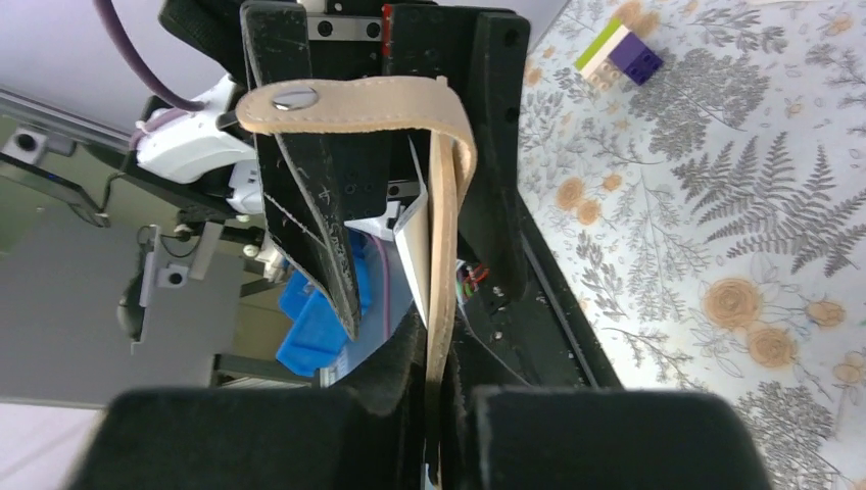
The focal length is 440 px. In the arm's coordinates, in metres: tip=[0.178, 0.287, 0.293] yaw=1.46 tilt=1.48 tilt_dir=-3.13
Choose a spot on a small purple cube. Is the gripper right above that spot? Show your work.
Small purple cube: at (632, 56)
Going straight down, the gripper lands at: (785, 403)
Offset right in the picture: about -0.003 m
Offset up in the picture: about 0.340 m
Picture right, in the arm's axes = (cos(yaw), sin(yaw)) = (cos(1.46), sin(1.46)) = (0.111, 0.994)
Picture up, in the arm's axes = (-sin(yaw), cos(yaw)) = (-0.994, 0.111)
Move = offset right * picture right + offset up * picture up = -0.003 * (0.111, 0.994) + 0.340 * (-0.994, 0.111) = (-0.338, 0.035) m
New position = tip + move = (0.178, 0.287) + (-0.338, 0.035) = (-0.160, 0.322) m
Distance to move = sqrt((-0.338)^2 + 0.035^2) = 0.340 m
Lined up (within 0.02 m)? 0.340 >= 0.02, so no
